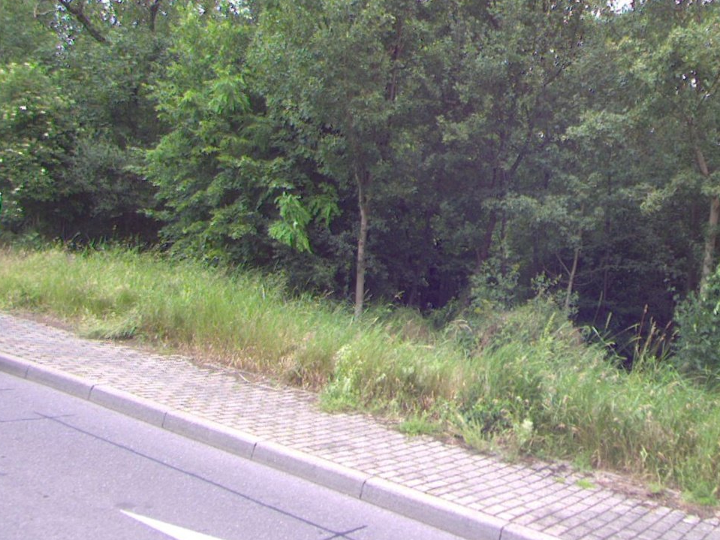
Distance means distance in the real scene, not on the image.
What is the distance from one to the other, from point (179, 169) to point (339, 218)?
353 centimetres

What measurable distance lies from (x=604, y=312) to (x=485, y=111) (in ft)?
21.2

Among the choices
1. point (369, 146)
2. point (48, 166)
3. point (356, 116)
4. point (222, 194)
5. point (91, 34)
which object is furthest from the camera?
point (91, 34)

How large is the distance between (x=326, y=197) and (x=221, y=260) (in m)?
2.52

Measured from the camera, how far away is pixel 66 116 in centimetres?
1822

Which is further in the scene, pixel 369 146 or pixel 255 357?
pixel 369 146

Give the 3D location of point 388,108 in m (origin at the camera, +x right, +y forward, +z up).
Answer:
(0.48, 12.06, 2.51)

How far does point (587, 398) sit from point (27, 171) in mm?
15413

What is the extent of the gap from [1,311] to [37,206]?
8.84m

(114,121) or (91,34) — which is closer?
(114,121)

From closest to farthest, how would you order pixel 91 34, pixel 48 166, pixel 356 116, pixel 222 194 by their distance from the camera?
pixel 356 116 → pixel 222 194 → pixel 48 166 → pixel 91 34

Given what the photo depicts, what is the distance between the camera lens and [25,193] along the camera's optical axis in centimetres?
1780

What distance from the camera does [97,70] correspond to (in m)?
18.5

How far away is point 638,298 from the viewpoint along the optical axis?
16014 mm

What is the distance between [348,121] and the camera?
12.2 metres

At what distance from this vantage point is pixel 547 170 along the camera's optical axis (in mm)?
12107

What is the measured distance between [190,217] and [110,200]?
10.4ft

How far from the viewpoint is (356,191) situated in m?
13.6

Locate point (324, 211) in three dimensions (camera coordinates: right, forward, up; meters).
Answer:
(-0.59, 13.77, 1.02)

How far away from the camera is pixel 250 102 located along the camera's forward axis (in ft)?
51.7

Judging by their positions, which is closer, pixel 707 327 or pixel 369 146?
pixel 707 327

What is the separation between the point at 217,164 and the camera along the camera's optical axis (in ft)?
50.1

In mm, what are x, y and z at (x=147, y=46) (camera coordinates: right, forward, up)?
(-5053, 19369, 5240)
